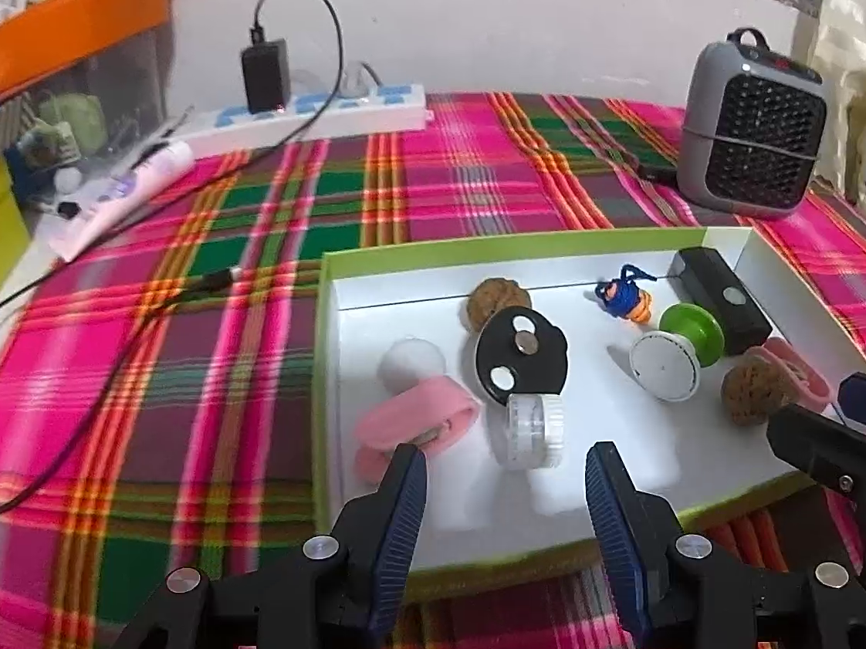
Measured across, the white roll comes to 0.8in.
The white roll and the tray differ in depth, and the closer of them is the white roll.
